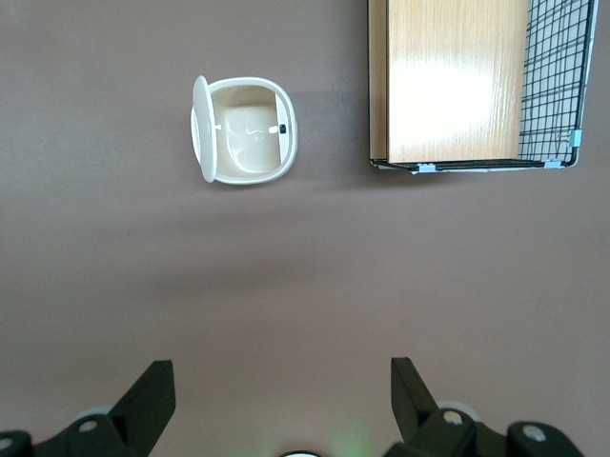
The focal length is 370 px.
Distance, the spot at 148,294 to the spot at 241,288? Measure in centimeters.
about 16.7 centimeters
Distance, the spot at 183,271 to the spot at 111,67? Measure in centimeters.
about 34.9 centimeters
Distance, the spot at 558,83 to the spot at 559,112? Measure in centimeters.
about 3.0 centimeters
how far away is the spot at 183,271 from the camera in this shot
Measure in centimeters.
about 63.8 centimeters
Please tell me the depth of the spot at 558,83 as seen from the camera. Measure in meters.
about 0.365 meters
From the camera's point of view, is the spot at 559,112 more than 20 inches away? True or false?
false
